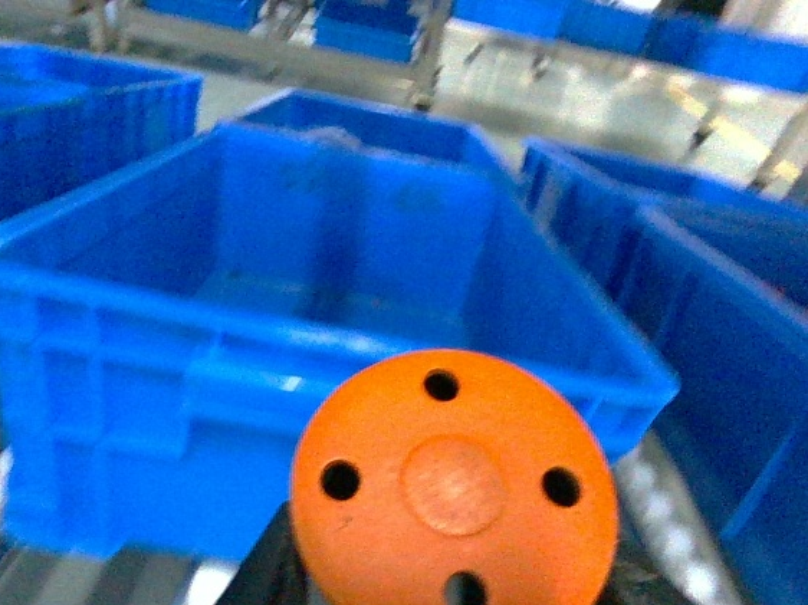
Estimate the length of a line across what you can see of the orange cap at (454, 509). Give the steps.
Actual span ~ 4.0 cm
Endpoints: (292, 509), (616, 509)
Apparent span = 616 - 292 = 324 px
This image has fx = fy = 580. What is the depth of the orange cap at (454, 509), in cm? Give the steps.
Depth = focal length * actual span / apparent span = 580 * 4.0 / 324 = 7.2 cm
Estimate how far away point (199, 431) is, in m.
0.252
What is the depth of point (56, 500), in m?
0.281
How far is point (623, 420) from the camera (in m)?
0.262
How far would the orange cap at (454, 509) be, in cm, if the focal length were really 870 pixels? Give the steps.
Depth = focal length * actual span / apparent span = 870 * 4.0 / 324 = 10.7 cm
